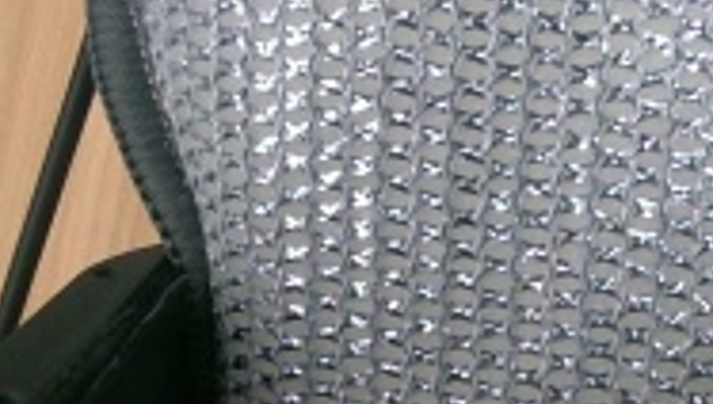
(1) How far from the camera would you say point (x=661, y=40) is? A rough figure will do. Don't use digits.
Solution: Eight centimetres.
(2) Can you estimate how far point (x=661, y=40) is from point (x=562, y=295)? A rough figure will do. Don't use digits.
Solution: Three centimetres.
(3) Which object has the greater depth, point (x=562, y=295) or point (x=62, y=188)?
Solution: Point (x=62, y=188).
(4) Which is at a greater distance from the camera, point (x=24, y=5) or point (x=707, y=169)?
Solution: Point (x=24, y=5).
